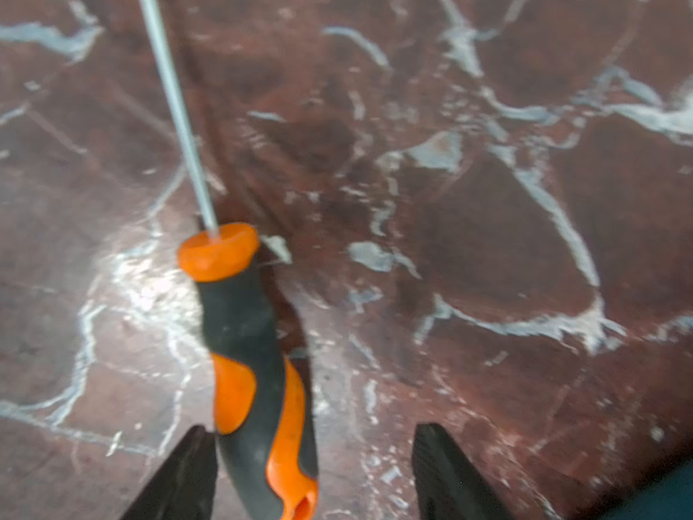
Tell me how the hand must move, in its own frame, to be at the screwdriver seen at <262, 422>. (Unit: m) Answer in JSON. Use signs: + is left and up and forward.
Answer:
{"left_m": 0.013, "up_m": 0.004, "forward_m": 0.002}
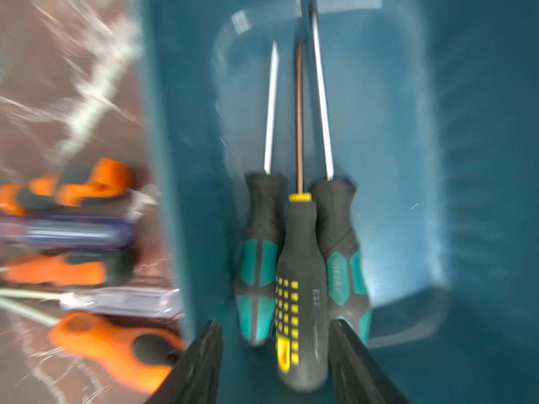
Tell me how the hand must move, in its own frame, to be at the teal-and-black handle seen at <333, 194>. (Unit: m) Answer in JSON. Count left and up and forward as positive.
Answer:
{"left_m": -0.034, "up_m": 0.032, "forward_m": 0.057}
